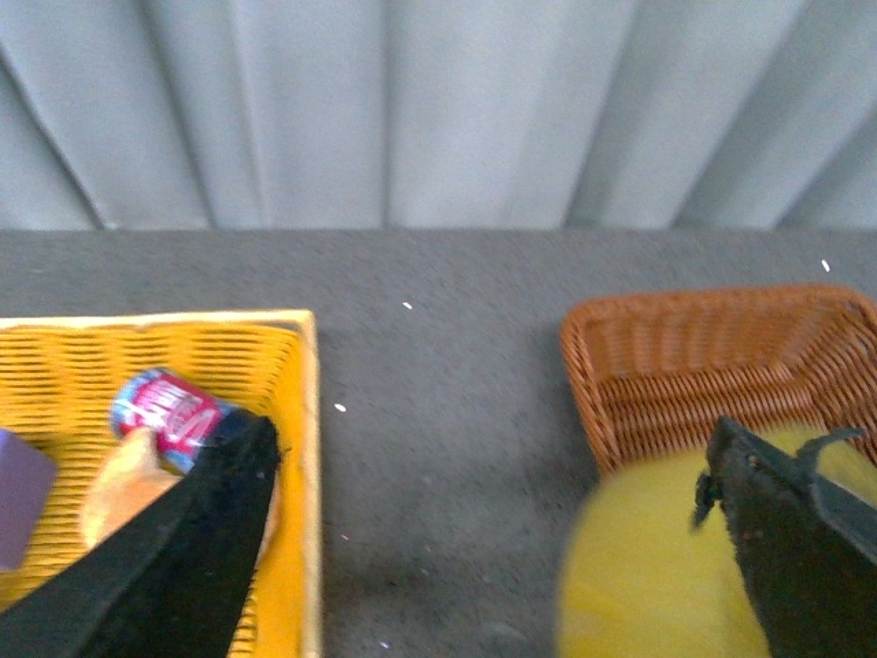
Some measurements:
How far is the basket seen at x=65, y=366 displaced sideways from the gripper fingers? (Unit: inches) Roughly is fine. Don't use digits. Left nine inches
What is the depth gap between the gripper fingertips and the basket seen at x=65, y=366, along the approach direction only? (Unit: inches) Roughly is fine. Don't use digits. Eight inches
